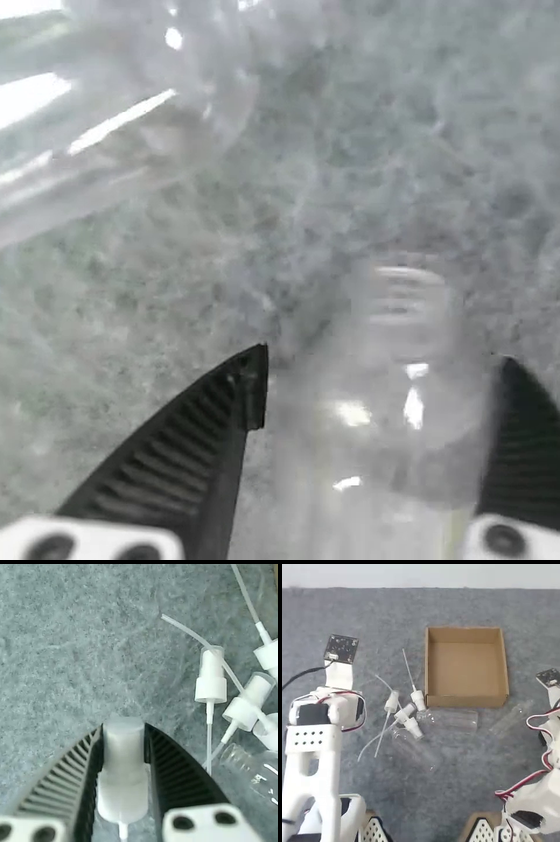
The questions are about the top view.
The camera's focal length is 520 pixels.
(1) Tell me how far into the scene the spot at pixel (176, 543) sits, measured from the camera.
a. 12.1 centimetres
b. 19.5 centimetres
c. 7.5 centimetres
Solution: c
(2) Does the gap between the lens and the spot at pixel (166, 449) exceed 7.6 centimetres?
a. No
b. Yes
Solution: b
(3) Check whether the spot at pixel (360, 195) lies at a greater depth than the spot at pixel (394, 490).
a. No
b. Yes
Solution: a
(4) Give the depth of the spot at pixel (420, 460) relative to the camera.
a. 6.5 centimetres
b. 13.0 centimetres
Solution: b
(5) The spot at pixel (135, 515) is it farther from camera than the spot at pixel (271, 171)?
a. No
b. Yes
Solution: a
